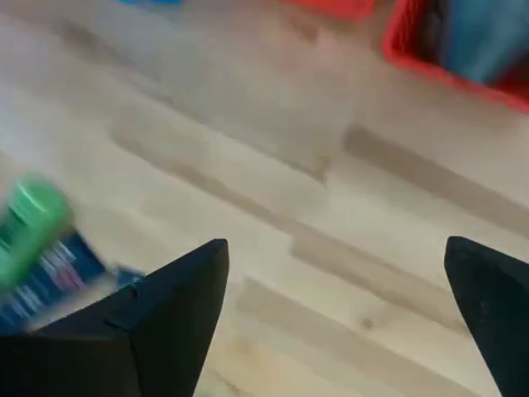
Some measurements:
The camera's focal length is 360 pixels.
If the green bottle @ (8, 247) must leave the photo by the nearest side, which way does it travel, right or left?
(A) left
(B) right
A
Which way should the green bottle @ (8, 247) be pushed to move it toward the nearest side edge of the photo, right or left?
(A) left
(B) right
A
